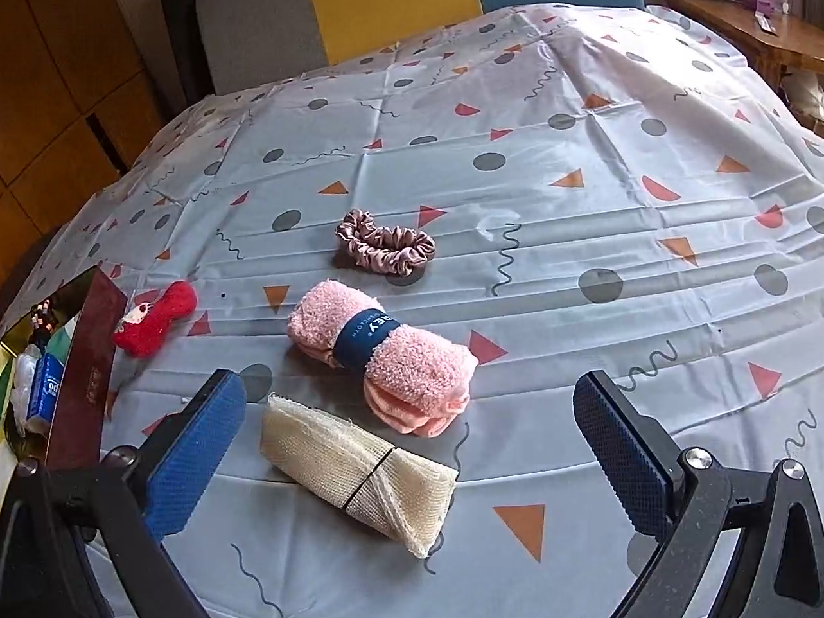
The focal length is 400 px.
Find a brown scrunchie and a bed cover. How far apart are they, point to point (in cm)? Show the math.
Brown scrunchie: pixel (395, 250), depth ≈ 29.4 cm
Bed cover: pixel (623, 203), depth ≈ 27.8 cm
Difference across the image ≈ 18.4 cm
Depth difference = 29.4 − 27.8 = 1.6 cm
Total distance = √(difference across the image² + depth difference²) = √(18.4² + 1.6²) = 18.5 cm
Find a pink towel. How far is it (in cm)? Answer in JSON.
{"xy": [417, 374], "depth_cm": 19.2}
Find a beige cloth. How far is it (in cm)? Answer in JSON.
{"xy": [403, 499], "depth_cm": 15.5}
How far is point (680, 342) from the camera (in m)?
0.19
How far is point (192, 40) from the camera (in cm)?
94.1
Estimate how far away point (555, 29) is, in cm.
46.0
